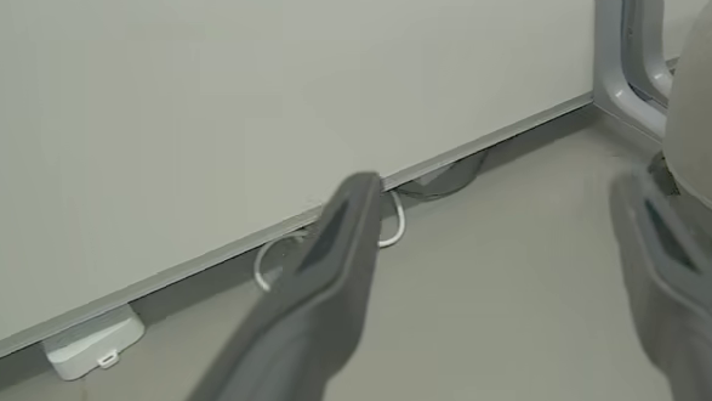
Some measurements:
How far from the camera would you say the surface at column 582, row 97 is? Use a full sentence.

Seen from the camera, the surface at column 582, row 97 lies at a depth of 31.7 in.

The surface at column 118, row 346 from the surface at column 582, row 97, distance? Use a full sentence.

The surface at column 118, row 346 and the surface at column 582, row 97 sit about 26.0 in from each other.

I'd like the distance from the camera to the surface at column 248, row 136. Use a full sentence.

In this image, the depth of the surface at column 248, row 136 is roughly 26.3 in.

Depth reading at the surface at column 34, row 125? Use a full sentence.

In this image, the depth of the surface at column 34, row 125 is roughly 23.5 in.

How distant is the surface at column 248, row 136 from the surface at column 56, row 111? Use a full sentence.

The real-world distance between the surface at column 56, row 111 and the surface at column 248, row 136 is approximately 6.6 in.

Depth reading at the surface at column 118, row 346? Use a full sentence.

The surface at column 118, row 346 lies at roughly 30.1 in from the camera.

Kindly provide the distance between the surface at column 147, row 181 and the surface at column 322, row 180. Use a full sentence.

Measured in 3D, the distance from the surface at column 147, row 181 to the surface at column 322, row 180 is 7.0 in.

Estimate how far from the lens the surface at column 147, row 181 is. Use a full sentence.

The surface at column 147, row 181 sits 26.1 in from the camera.

